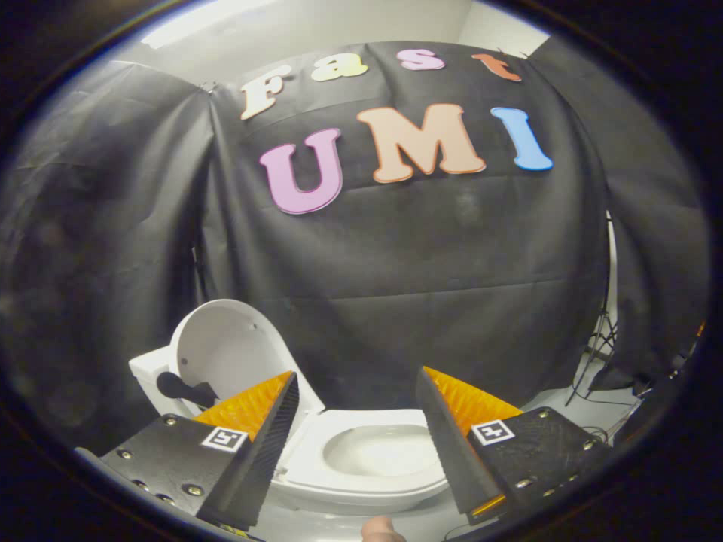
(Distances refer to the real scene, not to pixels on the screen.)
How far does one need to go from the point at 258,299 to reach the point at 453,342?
701 mm

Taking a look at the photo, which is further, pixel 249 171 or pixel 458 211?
pixel 249 171

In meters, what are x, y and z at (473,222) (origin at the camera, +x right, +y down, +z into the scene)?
(0.335, -0.169, 0.676)

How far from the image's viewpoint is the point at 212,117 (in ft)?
2.55

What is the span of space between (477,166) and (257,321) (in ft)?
2.58

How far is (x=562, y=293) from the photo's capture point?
609mm

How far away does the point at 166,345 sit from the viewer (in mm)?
554

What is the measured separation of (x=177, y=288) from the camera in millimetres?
651

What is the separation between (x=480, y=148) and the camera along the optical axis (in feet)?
2.10

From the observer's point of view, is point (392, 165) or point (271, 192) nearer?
point (392, 165)

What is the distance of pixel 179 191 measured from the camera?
669mm

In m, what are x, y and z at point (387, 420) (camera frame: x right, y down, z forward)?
(0.066, 0.419, 0.500)

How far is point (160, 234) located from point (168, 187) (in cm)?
21.2

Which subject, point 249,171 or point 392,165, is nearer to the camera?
point 392,165

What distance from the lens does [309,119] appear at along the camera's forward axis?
2.448ft

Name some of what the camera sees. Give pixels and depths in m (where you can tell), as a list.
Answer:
- white toilet [365,488]
- tank [148,374]
- pale floor [591,410]
- toilet lid [223,351]: 0.386 m

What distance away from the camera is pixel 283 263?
831 mm

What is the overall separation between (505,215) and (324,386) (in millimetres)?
929
